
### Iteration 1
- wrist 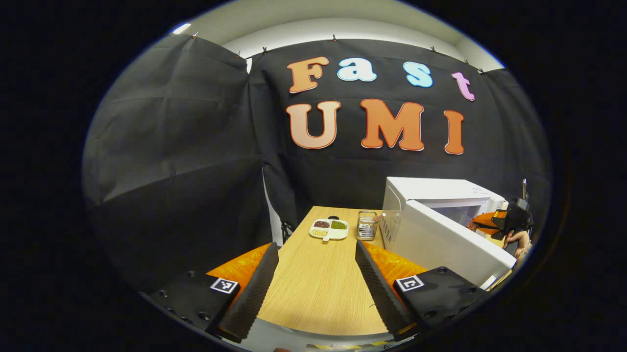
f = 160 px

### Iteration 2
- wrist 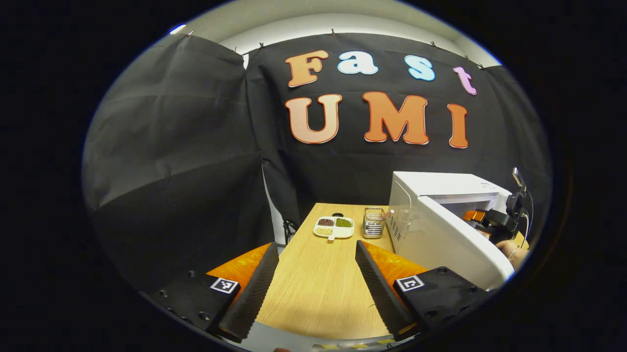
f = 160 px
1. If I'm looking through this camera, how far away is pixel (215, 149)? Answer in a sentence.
Its depth is about 0.669 m.
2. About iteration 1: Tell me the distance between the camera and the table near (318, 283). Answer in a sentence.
The camera is 0.351 m from the table near (318, 283).
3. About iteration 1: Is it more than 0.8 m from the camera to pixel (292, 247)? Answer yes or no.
No.
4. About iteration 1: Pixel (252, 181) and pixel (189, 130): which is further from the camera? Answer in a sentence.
Pixel (252, 181) is deeper.
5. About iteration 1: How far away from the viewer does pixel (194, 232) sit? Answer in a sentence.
That's 0.523 m.
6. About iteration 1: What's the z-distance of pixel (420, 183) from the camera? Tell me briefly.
Close to 0.479 m.
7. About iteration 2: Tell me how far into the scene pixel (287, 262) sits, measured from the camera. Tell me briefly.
Roughly 0.430 m from the viewpoint.
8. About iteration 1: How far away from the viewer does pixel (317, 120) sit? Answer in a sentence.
That's 0.865 m.
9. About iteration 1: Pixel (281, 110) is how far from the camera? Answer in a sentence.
I'd estimate 0.933 m.
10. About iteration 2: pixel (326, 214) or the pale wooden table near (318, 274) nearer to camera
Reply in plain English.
The pale wooden table near (318, 274), by the look of it.
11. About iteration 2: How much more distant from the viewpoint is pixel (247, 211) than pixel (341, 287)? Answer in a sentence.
Pixel (247, 211) sits 0.542 m further back.
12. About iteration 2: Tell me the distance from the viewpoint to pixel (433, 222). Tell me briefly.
Depth: 0.246 m.
